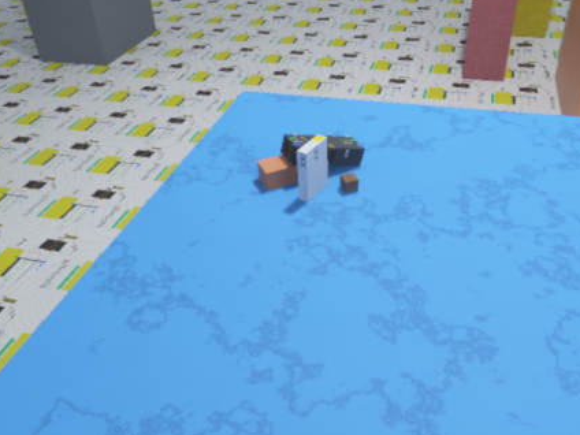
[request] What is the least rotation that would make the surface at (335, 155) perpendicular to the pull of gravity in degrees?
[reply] 88 deg
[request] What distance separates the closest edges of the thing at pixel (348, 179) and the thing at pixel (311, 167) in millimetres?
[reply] 20 millimeters
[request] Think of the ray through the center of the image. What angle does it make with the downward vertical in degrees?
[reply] 53 deg
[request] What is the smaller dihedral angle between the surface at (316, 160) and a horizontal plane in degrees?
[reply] 90 deg
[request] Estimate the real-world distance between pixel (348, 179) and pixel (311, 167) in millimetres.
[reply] 66 millimeters
